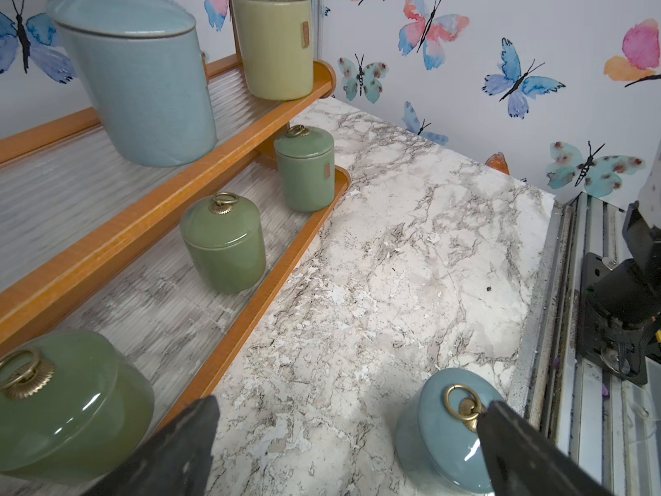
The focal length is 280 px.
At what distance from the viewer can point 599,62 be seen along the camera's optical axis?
0.465 metres

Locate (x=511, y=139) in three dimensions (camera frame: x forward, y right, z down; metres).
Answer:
(0.609, 0.411, -0.229)

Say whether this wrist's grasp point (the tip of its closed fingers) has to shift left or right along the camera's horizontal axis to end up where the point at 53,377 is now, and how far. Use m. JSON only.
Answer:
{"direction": "left", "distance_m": 0.168}

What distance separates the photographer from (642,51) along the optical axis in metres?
0.429

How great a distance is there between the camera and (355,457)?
240 millimetres

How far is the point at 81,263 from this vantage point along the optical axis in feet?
0.517

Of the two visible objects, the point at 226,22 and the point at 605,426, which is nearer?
the point at 605,426

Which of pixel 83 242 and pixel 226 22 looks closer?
pixel 83 242

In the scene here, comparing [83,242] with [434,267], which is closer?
[83,242]

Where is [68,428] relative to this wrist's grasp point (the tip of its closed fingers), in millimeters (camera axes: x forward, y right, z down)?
(70, -154, 44)

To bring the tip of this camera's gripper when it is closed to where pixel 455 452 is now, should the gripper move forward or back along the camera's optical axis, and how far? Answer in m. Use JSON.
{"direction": "forward", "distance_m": 0.083}

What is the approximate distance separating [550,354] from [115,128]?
1.570 ft

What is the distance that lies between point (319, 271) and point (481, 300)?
0.725 feet

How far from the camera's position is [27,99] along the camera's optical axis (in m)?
0.419

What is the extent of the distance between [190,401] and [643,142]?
787 mm

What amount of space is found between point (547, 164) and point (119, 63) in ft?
2.410

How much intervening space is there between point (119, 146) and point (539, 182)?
0.754 m

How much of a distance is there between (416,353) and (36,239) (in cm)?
32.3

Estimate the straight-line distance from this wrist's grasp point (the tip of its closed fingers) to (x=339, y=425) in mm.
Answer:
191

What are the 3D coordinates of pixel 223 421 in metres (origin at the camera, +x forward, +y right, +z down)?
(0.252, -0.094, 0.145)

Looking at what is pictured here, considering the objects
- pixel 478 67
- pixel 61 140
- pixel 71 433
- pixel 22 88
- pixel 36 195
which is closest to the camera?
pixel 71 433

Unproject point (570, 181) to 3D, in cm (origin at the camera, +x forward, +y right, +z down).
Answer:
(57.4, 52.2, -13.4)

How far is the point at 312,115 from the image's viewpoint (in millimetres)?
670

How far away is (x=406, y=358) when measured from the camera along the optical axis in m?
0.302

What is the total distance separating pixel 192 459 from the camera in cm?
8.2

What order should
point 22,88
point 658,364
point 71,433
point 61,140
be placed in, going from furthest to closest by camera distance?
point 22,88
point 658,364
point 61,140
point 71,433

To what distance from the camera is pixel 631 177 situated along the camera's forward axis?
19.97 inches
